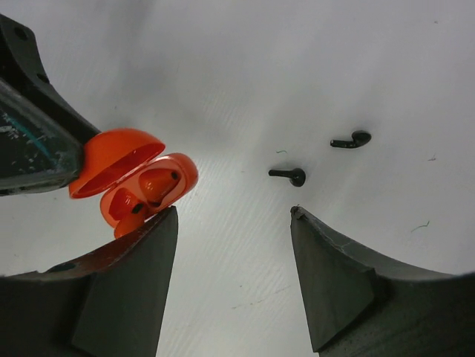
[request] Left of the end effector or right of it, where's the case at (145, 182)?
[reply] Left
